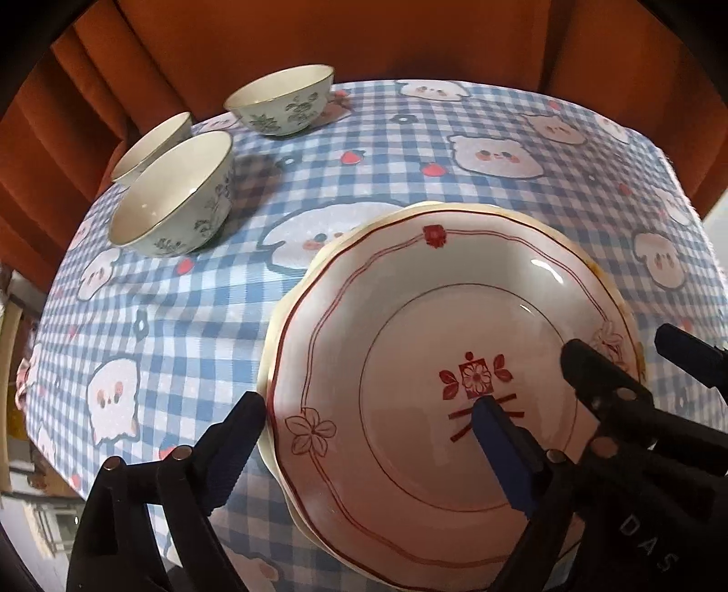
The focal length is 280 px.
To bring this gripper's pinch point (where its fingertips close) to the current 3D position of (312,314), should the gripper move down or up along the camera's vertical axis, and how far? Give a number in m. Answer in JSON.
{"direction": "up", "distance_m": 0.036}

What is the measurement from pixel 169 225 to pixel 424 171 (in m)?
0.209

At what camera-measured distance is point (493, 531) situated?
0.283ft

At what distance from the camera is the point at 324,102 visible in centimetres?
23.4

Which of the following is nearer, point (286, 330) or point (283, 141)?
point (286, 330)

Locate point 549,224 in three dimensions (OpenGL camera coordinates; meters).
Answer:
(0.154, 0.079, -0.190)

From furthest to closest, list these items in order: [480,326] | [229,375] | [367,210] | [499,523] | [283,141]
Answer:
1. [283,141]
2. [367,210]
3. [229,375]
4. [480,326]
5. [499,523]

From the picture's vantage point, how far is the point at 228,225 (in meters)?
0.220

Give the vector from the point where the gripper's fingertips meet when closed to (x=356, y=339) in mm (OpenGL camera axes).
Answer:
(-4, 25, 4)

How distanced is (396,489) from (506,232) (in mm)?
135

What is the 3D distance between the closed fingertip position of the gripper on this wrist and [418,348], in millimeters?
33

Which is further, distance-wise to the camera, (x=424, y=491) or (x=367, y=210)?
(x=367, y=210)

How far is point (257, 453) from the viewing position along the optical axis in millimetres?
145

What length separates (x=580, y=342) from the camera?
0.091 m

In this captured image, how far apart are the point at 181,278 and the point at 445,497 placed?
0.245 metres

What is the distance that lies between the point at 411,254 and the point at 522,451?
99mm

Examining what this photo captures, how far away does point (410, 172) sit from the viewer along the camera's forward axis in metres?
0.223

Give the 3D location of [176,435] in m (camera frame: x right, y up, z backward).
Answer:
(-0.134, -0.083, -0.152)

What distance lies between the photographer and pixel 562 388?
0.114 metres

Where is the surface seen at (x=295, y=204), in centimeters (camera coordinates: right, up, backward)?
(-6.1, 9.7, -21.9)

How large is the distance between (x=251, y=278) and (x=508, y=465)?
7.37 inches

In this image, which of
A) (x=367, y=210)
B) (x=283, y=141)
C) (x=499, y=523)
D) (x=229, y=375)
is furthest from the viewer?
(x=283, y=141)

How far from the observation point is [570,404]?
110 millimetres

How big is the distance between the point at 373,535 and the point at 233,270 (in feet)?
0.624

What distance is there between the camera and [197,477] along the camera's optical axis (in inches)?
2.42

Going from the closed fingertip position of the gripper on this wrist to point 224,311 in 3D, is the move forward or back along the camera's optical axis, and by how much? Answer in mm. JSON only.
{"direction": "forward", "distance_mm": 54}

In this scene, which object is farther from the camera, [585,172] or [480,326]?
[585,172]
